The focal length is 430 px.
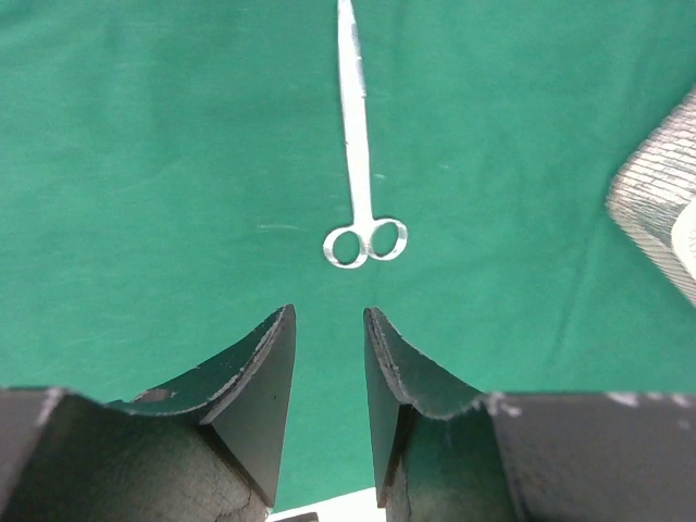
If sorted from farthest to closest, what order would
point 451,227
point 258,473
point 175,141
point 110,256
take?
point 451,227
point 110,256
point 175,141
point 258,473

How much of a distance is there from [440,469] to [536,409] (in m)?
0.02

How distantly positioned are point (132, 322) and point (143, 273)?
3.7cm

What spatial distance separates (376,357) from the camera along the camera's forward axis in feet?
0.32

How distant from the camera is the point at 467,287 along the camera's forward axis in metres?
0.33

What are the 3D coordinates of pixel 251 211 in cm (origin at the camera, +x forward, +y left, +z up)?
(25.9, 5.7, 3.3)

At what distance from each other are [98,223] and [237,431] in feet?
0.71

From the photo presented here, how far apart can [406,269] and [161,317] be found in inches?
6.67

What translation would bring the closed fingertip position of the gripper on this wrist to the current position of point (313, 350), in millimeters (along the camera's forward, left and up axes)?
(174, 19, -47)

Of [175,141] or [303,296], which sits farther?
[303,296]

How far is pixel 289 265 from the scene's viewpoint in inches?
11.16

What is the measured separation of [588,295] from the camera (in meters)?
0.37

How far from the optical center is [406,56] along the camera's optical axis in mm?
238

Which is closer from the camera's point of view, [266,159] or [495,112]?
[266,159]

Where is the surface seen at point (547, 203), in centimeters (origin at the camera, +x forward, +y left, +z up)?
(31.2, -14.8, 4.6)

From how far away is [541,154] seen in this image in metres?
0.29

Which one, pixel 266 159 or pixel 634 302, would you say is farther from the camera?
pixel 634 302

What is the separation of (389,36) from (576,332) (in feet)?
1.02

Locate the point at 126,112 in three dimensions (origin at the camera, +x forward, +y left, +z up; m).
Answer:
(0.217, 0.112, 0.078)

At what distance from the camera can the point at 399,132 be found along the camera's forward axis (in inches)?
10.17

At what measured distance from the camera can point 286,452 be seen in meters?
0.37

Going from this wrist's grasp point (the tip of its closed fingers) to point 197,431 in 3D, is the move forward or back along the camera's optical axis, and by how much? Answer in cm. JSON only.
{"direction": "back", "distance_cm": 9.9}

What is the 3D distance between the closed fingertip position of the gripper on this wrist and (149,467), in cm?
10.5

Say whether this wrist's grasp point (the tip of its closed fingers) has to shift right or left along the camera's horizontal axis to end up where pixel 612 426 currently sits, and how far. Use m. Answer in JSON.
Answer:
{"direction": "right", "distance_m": 0.025}

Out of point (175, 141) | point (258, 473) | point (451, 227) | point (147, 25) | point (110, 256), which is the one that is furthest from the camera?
point (451, 227)

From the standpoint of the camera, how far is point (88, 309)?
0.26m

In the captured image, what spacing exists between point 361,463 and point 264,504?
347 millimetres
